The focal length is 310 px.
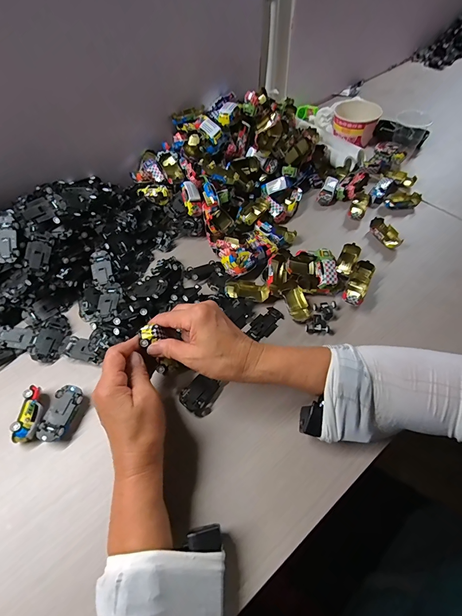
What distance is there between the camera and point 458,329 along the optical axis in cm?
41.6

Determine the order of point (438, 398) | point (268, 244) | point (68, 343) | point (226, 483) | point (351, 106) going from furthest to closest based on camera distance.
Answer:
point (351, 106), point (268, 244), point (68, 343), point (226, 483), point (438, 398)

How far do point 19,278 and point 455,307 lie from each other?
0.611 m

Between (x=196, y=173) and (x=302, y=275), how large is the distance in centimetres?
24.7

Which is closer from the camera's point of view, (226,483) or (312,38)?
(226,483)

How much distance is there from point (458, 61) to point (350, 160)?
0.432m

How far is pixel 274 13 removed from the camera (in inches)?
22.02

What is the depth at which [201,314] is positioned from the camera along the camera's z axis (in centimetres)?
31.9

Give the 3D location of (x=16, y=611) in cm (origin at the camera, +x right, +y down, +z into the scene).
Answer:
(-19.4, 27.5, 28.0)

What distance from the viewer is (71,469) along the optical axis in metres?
0.344

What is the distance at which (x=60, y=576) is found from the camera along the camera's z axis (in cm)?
29.2

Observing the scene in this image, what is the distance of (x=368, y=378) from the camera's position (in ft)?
1.009

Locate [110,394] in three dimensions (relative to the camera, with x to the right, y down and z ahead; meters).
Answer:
(-0.113, 0.081, 0.291)

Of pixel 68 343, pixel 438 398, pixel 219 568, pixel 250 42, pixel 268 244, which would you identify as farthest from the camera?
pixel 250 42

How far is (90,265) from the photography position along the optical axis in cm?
47.2

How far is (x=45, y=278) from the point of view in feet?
1.449

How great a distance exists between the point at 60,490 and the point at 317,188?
60.8 centimetres

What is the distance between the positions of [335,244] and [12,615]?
0.598 m

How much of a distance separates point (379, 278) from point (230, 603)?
424 millimetres

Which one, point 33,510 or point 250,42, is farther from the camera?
point 250,42

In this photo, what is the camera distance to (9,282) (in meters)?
0.443

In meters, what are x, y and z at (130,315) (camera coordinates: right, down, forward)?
(-0.139, 0.010, 0.431)
